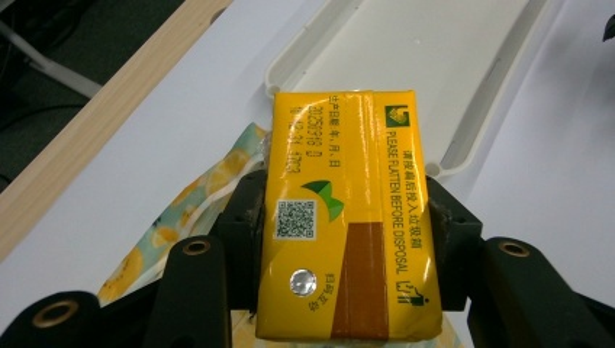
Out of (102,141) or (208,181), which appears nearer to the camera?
(208,181)

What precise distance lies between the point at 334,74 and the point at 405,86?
0.077 meters

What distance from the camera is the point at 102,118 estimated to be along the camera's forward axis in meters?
0.389

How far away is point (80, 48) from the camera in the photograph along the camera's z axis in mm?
1402

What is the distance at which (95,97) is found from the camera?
0.405 m

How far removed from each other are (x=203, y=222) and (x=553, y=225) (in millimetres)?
299

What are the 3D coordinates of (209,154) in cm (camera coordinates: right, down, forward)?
(-10.2, -2.1, 32.7)

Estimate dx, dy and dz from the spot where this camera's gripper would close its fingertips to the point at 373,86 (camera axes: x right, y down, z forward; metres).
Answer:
(0.061, -0.102, 0.223)

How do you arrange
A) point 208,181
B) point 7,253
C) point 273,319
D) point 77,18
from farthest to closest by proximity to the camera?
point 77,18 → point 7,253 → point 208,181 → point 273,319

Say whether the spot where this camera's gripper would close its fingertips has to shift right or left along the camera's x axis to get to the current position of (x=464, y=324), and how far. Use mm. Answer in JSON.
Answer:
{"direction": "right", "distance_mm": 113}

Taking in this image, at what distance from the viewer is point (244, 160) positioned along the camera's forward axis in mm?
237

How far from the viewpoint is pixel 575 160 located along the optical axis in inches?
11.22

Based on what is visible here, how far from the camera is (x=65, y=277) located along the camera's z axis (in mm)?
291

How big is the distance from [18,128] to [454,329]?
5.459ft

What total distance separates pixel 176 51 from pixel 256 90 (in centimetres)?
15.4

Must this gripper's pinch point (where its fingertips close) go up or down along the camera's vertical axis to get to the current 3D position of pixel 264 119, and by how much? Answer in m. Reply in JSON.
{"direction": "up", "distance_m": 0.066}

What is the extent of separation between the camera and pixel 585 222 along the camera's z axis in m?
0.264

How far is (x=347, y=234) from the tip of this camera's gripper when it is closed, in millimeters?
46

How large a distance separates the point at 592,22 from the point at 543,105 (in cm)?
12.6

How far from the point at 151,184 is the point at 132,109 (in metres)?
0.126

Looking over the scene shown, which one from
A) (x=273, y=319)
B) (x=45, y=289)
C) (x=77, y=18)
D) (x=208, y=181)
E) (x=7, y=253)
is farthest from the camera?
(x=77, y=18)

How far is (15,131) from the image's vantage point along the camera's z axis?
1.256 m

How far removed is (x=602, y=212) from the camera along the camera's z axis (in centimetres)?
26.6

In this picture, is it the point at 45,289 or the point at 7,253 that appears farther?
the point at 7,253

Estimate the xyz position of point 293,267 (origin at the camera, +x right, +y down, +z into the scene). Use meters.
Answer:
(-0.003, 0.019, 0.066)

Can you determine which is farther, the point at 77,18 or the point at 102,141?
the point at 77,18

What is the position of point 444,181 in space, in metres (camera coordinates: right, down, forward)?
(0.126, 0.007, 0.289)
